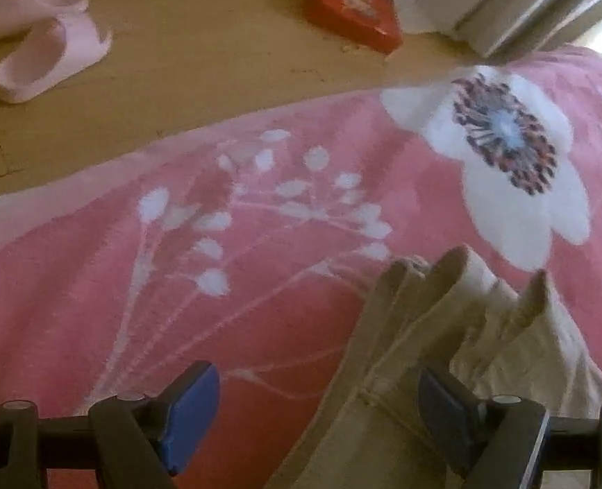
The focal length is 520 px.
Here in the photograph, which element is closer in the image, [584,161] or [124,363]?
[124,363]

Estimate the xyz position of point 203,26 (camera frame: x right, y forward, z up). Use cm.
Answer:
(-19.9, 97.5, 43.7)

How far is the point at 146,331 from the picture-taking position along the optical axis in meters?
0.194

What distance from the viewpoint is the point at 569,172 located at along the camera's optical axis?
1.431 ft

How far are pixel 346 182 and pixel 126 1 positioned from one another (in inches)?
33.00

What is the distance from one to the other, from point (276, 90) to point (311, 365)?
0.861 m

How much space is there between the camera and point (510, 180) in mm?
371

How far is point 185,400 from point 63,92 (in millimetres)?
800

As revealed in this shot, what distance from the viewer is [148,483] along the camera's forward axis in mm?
71

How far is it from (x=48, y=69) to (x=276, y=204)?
2.170 feet

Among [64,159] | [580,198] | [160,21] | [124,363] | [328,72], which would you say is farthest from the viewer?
[328,72]

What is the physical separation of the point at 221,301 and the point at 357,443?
8.1 cm

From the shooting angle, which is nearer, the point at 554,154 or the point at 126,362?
the point at 126,362

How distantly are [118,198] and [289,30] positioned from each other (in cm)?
98.9

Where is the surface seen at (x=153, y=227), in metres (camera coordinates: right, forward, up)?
(-0.064, 0.219, 0.007)

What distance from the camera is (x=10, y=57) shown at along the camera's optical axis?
2.337 ft

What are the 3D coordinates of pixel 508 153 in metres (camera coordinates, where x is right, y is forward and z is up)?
(0.165, 0.390, 0.073)

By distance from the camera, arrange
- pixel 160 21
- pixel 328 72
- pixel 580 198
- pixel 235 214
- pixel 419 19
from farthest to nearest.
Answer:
1. pixel 419 19
2. pixel 328 72
3. pixel 160 21
4. pixel 580 198
5. pixel 235 214

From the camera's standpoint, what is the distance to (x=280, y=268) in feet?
0.786

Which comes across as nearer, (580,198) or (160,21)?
(580,198)

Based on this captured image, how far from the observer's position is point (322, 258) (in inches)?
9.99

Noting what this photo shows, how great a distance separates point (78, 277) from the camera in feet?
0.625

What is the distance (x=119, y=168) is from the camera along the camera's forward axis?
23.6 cm
